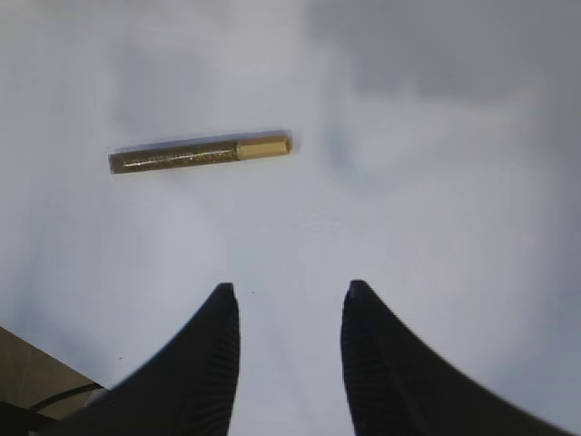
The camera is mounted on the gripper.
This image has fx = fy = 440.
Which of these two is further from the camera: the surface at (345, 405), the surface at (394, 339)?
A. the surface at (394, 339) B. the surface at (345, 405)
B
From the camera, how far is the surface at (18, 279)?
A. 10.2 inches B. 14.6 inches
B
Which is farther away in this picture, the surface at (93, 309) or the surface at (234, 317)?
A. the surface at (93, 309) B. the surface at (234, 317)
A
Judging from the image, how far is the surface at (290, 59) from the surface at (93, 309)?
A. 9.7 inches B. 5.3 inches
A
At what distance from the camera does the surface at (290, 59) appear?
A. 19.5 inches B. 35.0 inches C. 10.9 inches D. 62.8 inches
C
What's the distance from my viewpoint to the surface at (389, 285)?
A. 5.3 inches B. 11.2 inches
B
